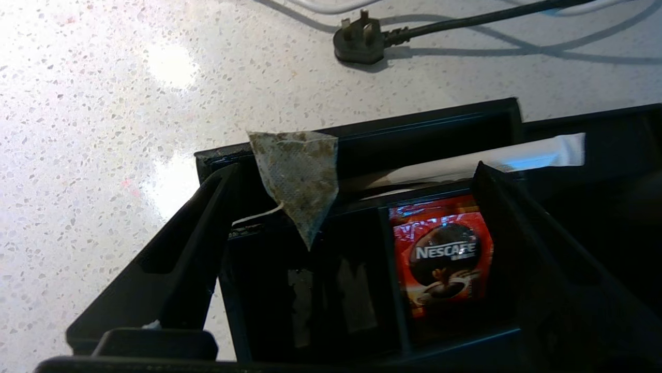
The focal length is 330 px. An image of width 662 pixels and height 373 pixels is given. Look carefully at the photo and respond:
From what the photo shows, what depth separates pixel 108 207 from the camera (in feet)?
0.731

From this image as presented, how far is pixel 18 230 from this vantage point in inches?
8.49

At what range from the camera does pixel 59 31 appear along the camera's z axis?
0.807ft

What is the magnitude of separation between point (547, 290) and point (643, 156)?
276 millimetres

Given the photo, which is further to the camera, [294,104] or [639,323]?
[294,104]

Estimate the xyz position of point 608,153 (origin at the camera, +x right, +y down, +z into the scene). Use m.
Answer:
(0.215, -0.028, 0.258)

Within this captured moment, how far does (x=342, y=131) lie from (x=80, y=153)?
0.195 m

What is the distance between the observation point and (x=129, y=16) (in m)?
0.252

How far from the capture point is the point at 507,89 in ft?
0.888

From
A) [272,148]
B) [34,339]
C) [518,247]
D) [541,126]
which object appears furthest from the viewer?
[541,126]

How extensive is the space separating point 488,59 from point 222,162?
9.53 inches

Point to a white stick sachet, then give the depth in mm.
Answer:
(517, 156), 157 mm

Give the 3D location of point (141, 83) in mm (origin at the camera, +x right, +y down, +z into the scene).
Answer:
(-140, -77, 242)

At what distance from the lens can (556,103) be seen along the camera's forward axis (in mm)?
272

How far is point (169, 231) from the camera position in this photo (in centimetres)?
8.8

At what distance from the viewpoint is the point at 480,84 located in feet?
0.884

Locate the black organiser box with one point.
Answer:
(362, 290)

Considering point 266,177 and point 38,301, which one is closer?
point 266,177

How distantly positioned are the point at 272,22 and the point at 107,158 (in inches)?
6.19

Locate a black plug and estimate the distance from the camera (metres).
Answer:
[359,43], 0.249 metres
